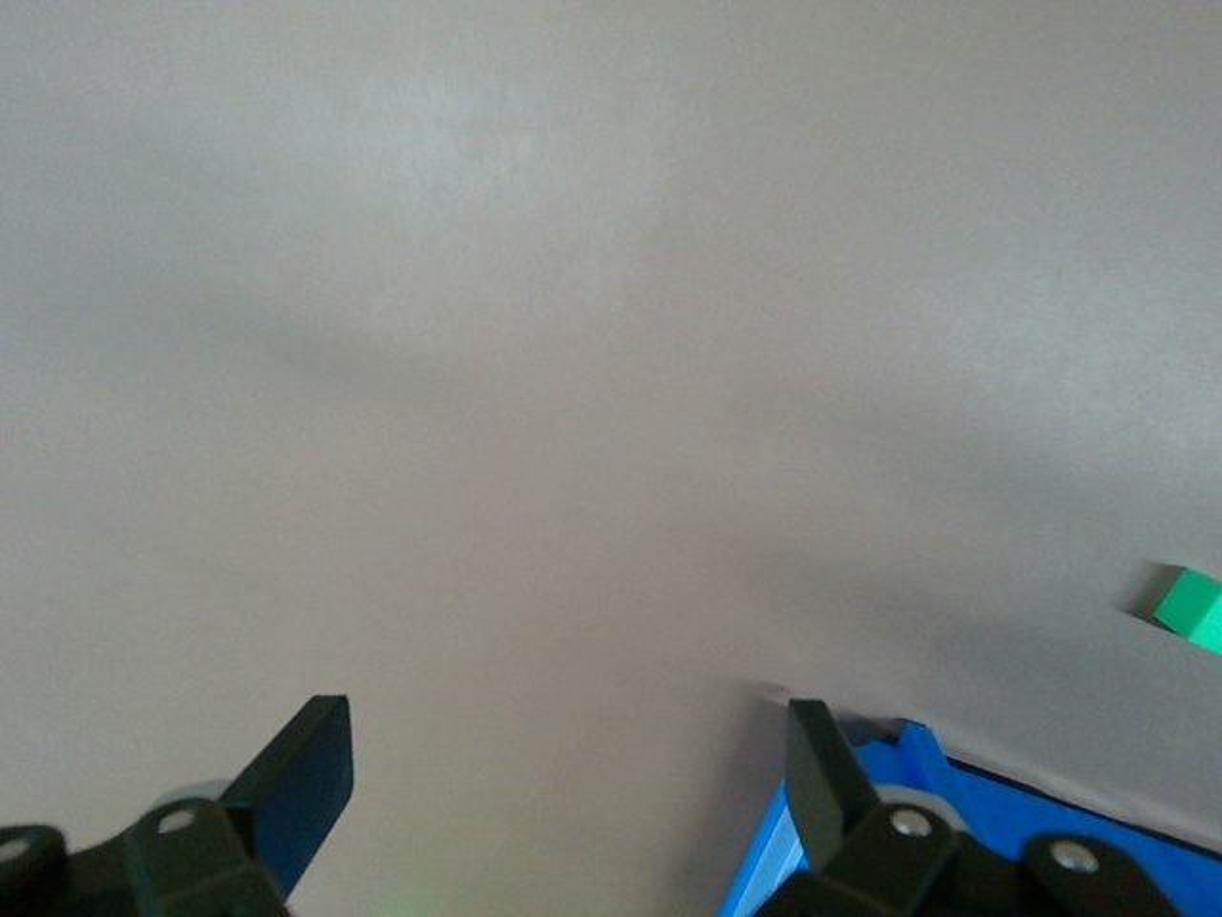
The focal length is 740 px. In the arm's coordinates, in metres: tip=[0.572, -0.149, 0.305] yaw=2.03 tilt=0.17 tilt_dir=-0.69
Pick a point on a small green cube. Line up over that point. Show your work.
Small green cube: pixel (1190, 610)
Where the gripper would land: (674, 489)
Offset right in the image ≈ 0.294 m
Offset up in the image ≈ -0.064 m
Image right, in the arm's axes = (cos(yaw), sin(yaw)) = (cos(2.03), sin(2.03)) = (-0.443, 0.896)
Image up, in the arm's axes = (-sin(yaw), cos(yaw)) = (-0.896, -0.443)
Move = offset right * image right + offset up * image up = 0.294 * (-0.443, 0.896) + (-0.064) * (-0.896, -0.443) = (-0.073, 0.292) m
Goal = tip + move = (0.572, -0.149) + (-0.073, 0.292) = (0.499, 0.143) m
Length of the move = sqrt((-0.073)^2 + 0.292^2) = 0.301 m
Already lined up (within 0.02 m)? 0.301 >= 0.02, so no
